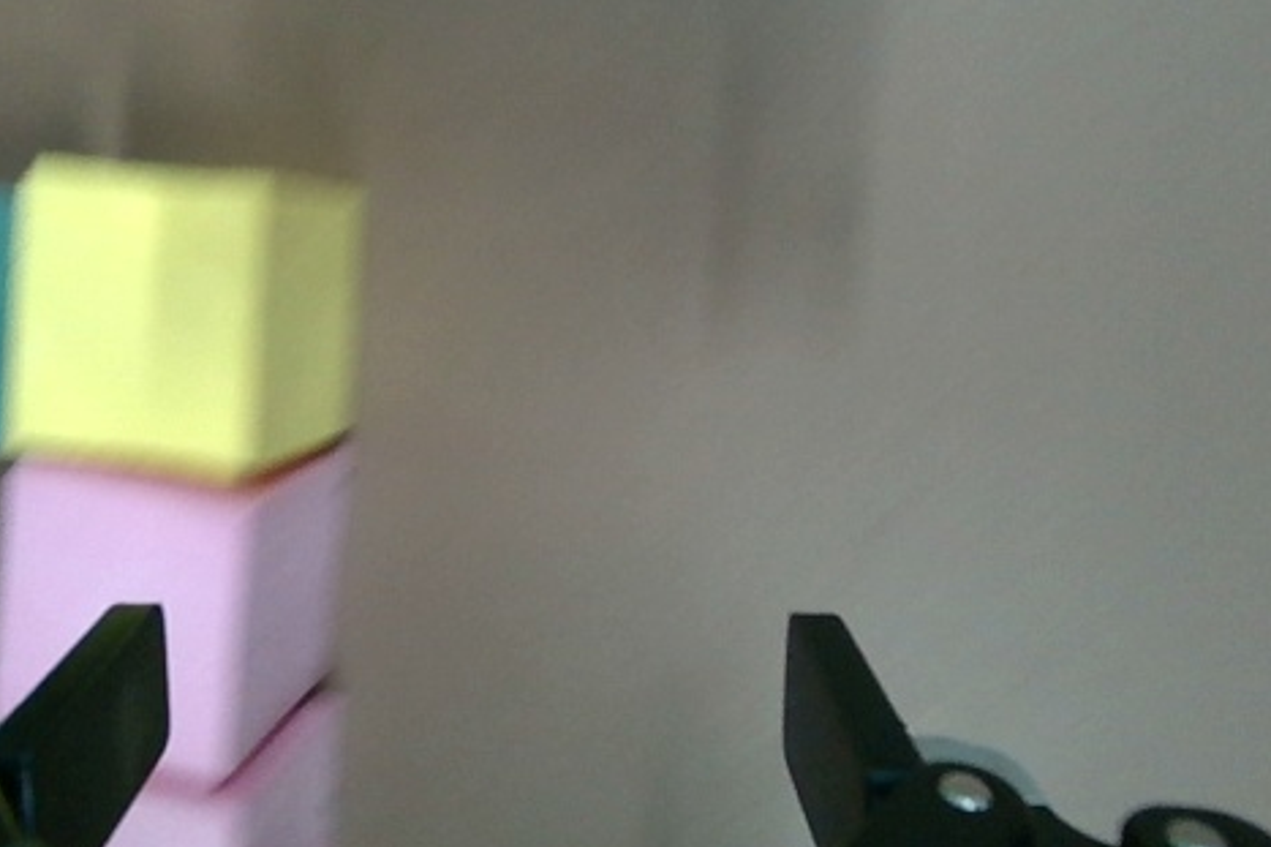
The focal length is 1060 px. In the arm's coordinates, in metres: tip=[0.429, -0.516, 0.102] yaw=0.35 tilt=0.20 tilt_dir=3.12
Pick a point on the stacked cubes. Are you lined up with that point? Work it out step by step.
Stacked cubes: pixel (170, 423)
Going straight down, the gripper lands at: (585, 501)
Offset right in the image ≈ -0.081 m
Offset up in the image ≈ 0.029 m
Image right, in the arm's axes = (cos(yaw), sin(yaw)) = (cos(0.35), sin(0.35)) = (0.939, 0.343)
Image up, in the arm's axes = (-sin(yaw), cos(yaw)) = (-0.343, 0.939)
Move = offset right · image right + offset up · image up = -0.081 · (0.939, 0.343) + 0.029 · (-0.343, 0.939) = (-0.086, -0.001) m
Goal = tip + move = (0.429, -0.516) + (-0.086, -0.001) = (0.343, -0.517) m
Distance to move = √((-0.086)² + (-0.001)²) = 0.086 m
Lined up (within 0.02 m)? 0.086 ≥ 0.02, so no
